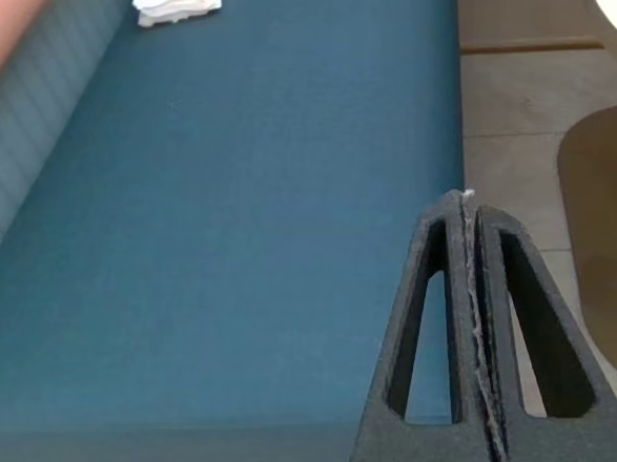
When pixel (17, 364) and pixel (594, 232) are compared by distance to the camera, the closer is pixel (17, 364).
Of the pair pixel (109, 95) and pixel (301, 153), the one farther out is pixel (109, 95).
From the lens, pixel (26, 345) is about 69.2 centimeters away.
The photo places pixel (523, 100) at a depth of 149.4 centimeters.
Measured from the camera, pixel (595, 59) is 154.6 centimeters away.
